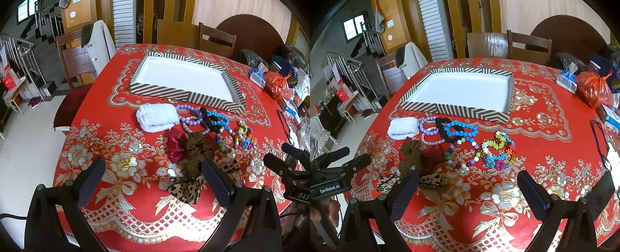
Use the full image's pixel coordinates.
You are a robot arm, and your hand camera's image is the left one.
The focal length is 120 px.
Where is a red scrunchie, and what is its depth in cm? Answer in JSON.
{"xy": [175, 145], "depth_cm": 21.0}
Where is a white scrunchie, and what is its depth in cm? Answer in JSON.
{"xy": [157, 117], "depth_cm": 21.8}
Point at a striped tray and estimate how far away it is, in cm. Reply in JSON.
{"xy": [166, 93], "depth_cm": 28.2}
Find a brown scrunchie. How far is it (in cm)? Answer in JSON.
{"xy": [196, 147], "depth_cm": 18.6}
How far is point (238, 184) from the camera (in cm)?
6.3
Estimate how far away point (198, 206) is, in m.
0.163
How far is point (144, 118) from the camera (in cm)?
21.0
